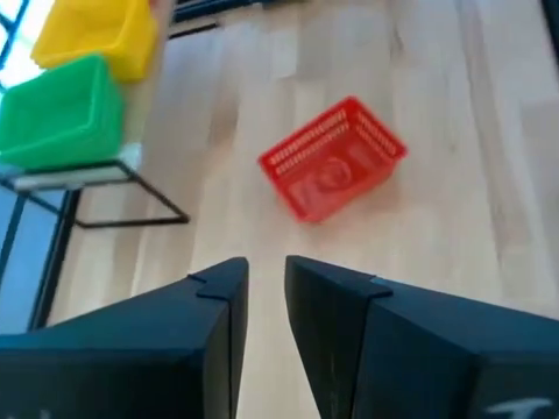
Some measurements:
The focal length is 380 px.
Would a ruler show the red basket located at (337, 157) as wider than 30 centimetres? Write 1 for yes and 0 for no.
0
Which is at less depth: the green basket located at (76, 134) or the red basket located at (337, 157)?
The green basket
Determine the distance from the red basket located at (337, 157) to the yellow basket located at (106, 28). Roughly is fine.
39 centimetres
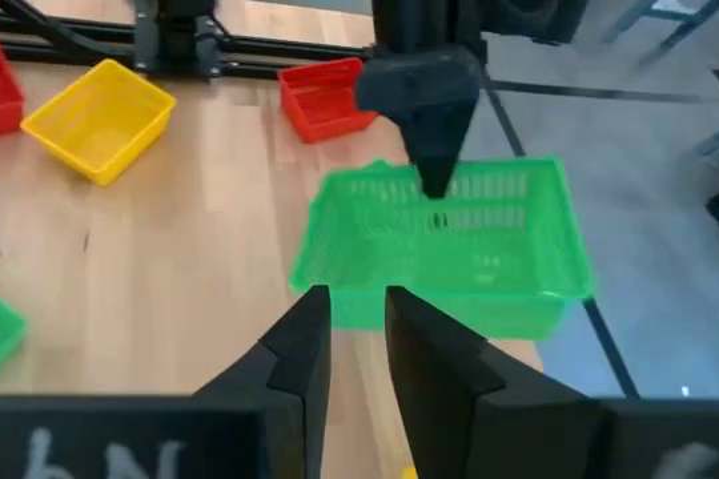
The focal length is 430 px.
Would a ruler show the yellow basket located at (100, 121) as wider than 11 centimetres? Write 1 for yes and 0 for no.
1
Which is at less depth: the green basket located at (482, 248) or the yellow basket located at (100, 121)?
The green basket
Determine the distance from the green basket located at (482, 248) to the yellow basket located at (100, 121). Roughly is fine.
53 centimetres
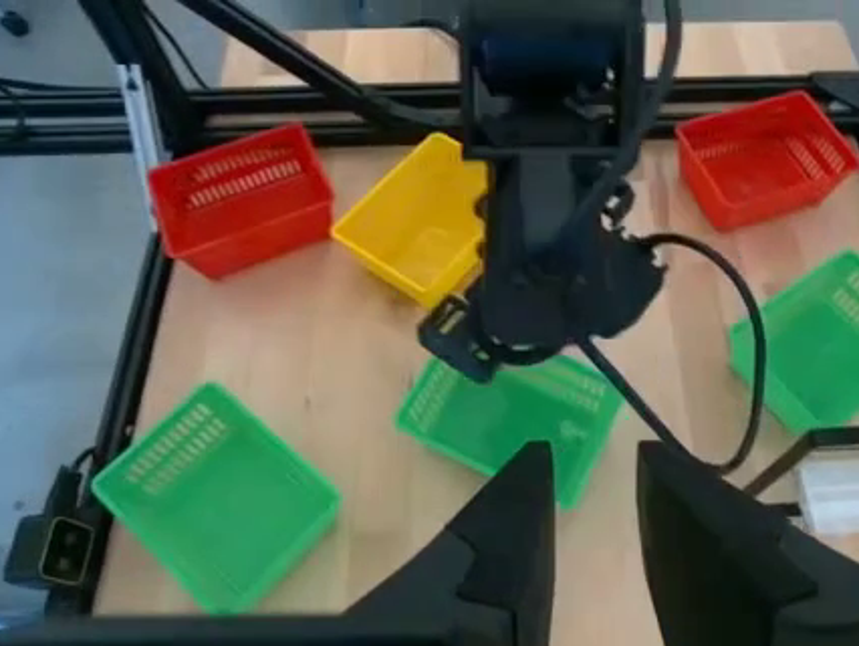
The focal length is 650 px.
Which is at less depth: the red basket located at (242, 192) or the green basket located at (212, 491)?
The green basket
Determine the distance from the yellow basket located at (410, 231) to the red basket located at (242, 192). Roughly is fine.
18 centimetres
